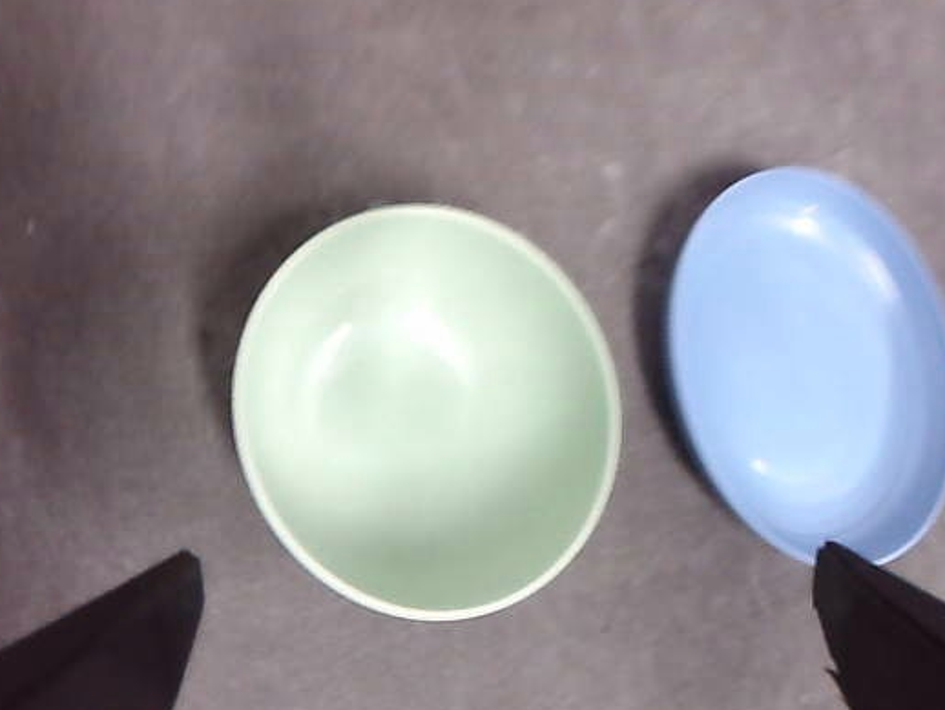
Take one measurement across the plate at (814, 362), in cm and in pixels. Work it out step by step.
Physical size ≈ 19.2 cm
Opposite edges: (814, 170), (814, 555)
Size in pixels = 555 − 170 = 385 px
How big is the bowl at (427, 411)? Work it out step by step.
Physical size ≈ 13.6 cm
Opposite edges: (426, 205), (426, 619)
Size in pixels = 619 − 205 = 414 px
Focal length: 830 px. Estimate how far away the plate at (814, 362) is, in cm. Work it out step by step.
Depth = focal length × physical size ÷ size in pixels = 830 × 19.2 ÷ 385 = 41.4 cm
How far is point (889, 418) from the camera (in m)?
0.452
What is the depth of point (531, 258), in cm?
30.3
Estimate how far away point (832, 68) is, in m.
0.491
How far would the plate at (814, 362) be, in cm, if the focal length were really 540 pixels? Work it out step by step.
Depth = focal length × physical size ÷ size in pixels = 540 × 19.2 ÷ 385 = 26.9 cm
